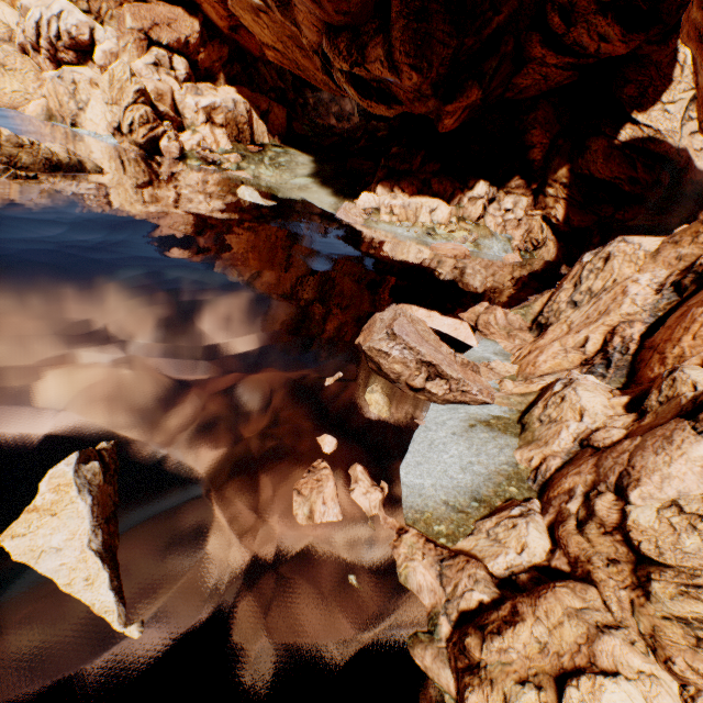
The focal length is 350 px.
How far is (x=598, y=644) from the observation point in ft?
17.2

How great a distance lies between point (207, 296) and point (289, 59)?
142ft

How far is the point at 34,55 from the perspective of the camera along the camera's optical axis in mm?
48312

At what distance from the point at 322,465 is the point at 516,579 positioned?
474 cm

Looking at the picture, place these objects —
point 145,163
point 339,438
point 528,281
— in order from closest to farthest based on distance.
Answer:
point 339,438 → point 528,281 → point 145,163

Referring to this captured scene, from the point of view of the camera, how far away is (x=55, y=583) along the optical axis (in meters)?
6.03

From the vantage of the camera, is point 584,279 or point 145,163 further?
point 145,163

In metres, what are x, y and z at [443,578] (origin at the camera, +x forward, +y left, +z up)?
(7.15, -1.87, -4.62)

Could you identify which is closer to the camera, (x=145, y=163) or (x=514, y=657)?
(x=514, y=657)

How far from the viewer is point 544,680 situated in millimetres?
4996

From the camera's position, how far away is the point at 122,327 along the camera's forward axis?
12453 mm

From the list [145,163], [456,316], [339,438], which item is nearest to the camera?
[339,438]

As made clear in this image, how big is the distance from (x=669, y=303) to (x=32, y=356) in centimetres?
2085

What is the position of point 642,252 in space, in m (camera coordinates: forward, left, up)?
(14.64, -12.10, 4.14)

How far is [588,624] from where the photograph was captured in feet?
18.0

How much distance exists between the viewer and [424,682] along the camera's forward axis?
6035mm

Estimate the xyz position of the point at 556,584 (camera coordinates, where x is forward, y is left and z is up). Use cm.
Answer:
(590, -344, -392)

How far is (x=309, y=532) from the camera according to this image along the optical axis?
7.80m

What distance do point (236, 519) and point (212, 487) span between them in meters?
1.01

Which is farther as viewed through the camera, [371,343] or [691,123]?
[691,123]

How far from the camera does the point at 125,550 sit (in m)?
6.68

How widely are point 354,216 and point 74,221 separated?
2467cm

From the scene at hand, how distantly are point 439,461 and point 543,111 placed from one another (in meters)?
46.4
